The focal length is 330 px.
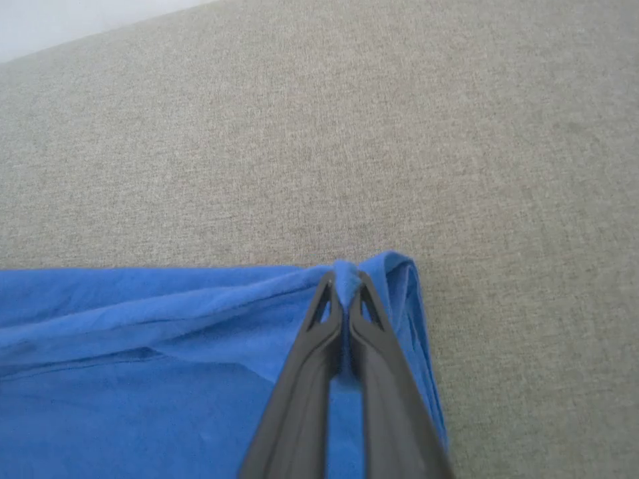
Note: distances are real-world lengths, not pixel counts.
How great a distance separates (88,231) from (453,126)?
0.241 meters

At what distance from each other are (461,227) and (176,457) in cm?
18.2

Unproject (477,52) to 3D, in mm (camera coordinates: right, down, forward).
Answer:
(111, -132, 220)

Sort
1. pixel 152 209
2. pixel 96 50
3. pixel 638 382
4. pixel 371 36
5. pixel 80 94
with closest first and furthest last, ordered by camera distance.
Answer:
pixel 638 382 → pixel 152 209 → pixel 371 36 → pixel 80 94 → pixel 96 50

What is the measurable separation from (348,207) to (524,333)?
0.112 m

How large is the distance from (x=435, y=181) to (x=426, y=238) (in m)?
0.036

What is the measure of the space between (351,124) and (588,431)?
207 millimetres

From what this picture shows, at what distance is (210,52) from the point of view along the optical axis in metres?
0.277

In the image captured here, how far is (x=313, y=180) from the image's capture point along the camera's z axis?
0.659 ft

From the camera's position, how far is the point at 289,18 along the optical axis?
28.0 cm

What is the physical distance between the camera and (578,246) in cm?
15.9

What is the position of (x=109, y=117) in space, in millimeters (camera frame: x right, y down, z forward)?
(-163, -95, 264)

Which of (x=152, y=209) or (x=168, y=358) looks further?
(x=152, y=209)

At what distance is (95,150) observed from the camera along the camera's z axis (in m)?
0.250

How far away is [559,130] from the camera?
0.185 metres

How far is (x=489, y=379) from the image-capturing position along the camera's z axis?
0.150 meters

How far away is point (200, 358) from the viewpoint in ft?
0.521

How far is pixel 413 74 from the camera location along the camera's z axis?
0.221 meters

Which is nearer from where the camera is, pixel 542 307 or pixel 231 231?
pixel 542 307

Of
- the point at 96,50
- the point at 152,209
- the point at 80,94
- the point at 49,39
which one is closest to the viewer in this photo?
the point at 152,209

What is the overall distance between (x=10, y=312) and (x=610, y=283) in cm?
33.0

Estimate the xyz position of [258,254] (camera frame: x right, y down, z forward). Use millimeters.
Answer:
(-34, 9, 190)

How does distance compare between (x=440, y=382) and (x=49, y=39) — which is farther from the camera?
(x=49, y=39)
